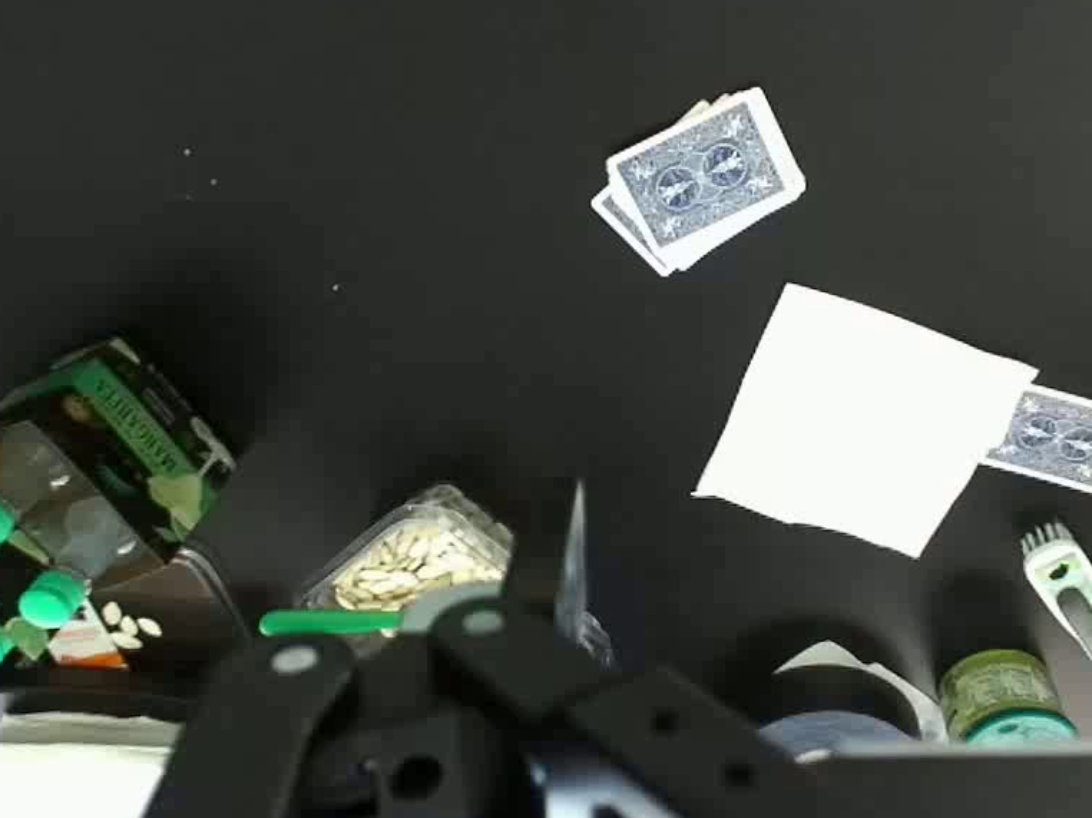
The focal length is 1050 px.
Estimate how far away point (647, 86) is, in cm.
56.6
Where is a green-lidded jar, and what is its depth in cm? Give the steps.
Pixel: (1002, 705)
Endpoints: (943, 704), (1055, 692)
Size in the image = √((1055 - 943)² + (704 - 692)²) = 113 px
True size ≈ 7.7 cm
Depth = focal length · true size / size in the image = 1050 · 7.7 / 113 = 71.5 cm
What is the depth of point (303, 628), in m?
0.66
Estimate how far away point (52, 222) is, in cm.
61.9
